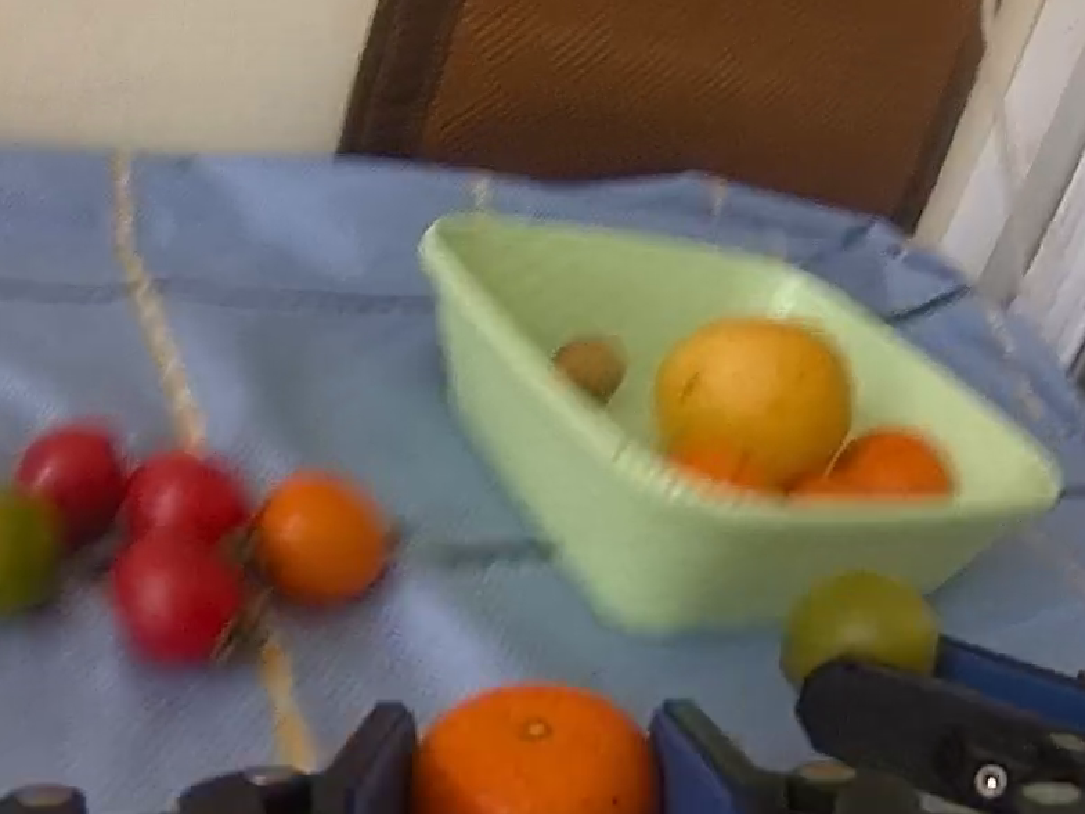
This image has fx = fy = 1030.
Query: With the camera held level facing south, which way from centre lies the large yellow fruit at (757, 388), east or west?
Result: west
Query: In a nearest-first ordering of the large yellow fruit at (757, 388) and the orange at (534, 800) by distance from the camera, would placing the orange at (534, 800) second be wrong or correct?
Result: wrong
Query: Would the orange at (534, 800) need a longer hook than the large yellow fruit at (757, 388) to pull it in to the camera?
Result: no
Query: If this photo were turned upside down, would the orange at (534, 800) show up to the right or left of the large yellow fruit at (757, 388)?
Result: right
